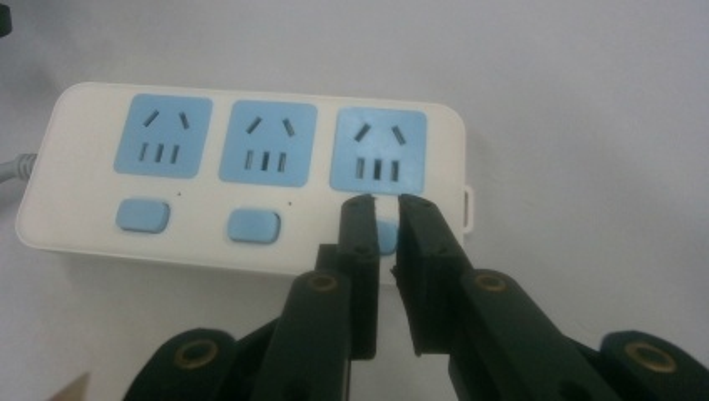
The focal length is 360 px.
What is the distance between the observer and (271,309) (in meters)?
0.150

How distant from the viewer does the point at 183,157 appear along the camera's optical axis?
0.138m

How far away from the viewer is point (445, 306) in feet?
0.246

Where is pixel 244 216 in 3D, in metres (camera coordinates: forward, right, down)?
(0.130, -0.039, 0.006)

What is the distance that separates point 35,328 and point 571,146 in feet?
0.804

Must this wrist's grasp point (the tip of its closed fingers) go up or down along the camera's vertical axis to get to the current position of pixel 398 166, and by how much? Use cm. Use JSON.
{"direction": "up", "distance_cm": 1.9}

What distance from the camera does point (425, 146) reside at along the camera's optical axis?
13.6 cm

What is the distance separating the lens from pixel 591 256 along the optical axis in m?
0.151

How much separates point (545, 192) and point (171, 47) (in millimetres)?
196

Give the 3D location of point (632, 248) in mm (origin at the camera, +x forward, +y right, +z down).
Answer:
(151, 117, 20)

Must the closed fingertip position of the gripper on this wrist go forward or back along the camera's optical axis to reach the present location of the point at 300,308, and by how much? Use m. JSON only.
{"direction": "back", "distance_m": 0.051}

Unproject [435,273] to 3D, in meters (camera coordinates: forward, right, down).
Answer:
(0.074, 0.017, 0.015)

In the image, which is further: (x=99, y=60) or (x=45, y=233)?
(x=99, y=60)

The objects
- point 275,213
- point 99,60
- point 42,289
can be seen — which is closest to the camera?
point 275,213

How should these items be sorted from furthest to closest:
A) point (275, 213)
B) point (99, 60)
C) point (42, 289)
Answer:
point (99, 60) > point (42, 289) > point (275, 213)

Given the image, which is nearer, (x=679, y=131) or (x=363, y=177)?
(x=363, y=177)

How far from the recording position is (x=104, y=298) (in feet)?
0.505

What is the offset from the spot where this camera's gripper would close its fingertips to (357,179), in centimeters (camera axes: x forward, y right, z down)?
(2.1, -0.8, -1.4)

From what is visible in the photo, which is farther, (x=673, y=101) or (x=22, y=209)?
(x=673, y=101)

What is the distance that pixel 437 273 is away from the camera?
0.074m

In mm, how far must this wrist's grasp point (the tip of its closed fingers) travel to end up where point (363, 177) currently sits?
26

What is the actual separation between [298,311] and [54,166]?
0.136m

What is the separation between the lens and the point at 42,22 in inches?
7.64

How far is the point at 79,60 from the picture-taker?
18.8cm

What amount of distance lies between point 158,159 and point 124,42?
9.6 centimetres

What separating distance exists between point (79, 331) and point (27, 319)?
0.024m

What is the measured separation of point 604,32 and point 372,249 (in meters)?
0.182
